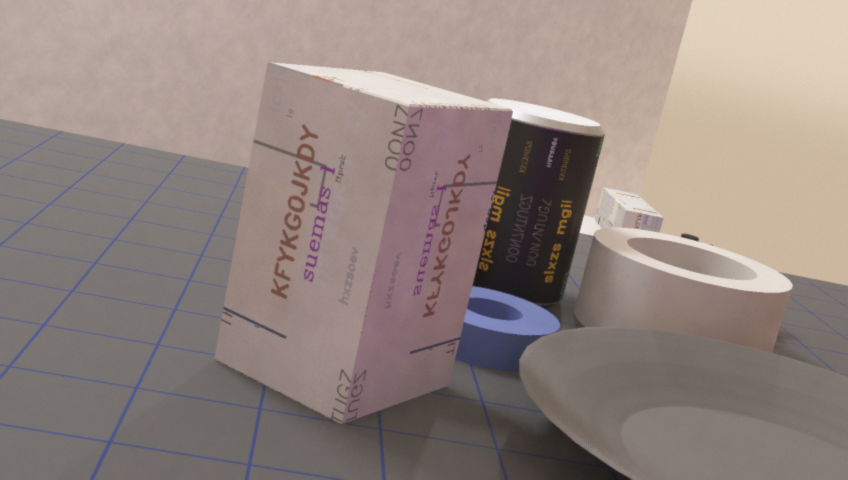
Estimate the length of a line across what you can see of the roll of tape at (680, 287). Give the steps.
Physical size ≈ 11.2 cm
Opposite edges: (584, 274), (787, 302)
Size in the image = √((787 − 584)² + (302 − 274)²) = 205 px
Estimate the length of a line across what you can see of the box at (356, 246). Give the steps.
Physical size ≈ 10.2 cm
Opposite edges: (239, 219), (474, 274)
Size in the image = √((474 − 239)² + (274 − 219)²) = 241 px
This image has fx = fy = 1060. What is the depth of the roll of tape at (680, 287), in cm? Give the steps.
Distance = focal length × physical size / size in the image = 1060 × 11.2 / 205 = 57.9 cm
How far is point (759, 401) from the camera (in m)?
0.515
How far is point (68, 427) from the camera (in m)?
0.358
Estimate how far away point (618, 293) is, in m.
0.583
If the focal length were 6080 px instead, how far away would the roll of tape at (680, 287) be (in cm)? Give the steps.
Distance = focal length × physical size / size in the image = 6080 × 11.2 / 205 = 332.2 cm
